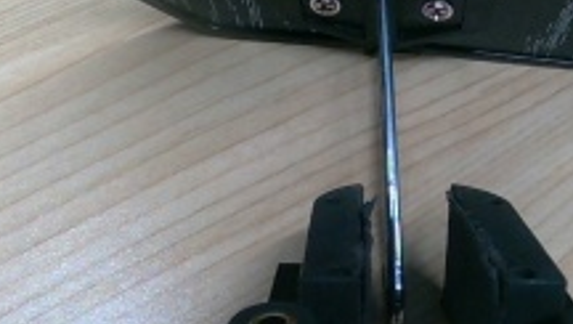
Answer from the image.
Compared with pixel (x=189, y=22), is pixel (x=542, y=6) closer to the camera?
yep

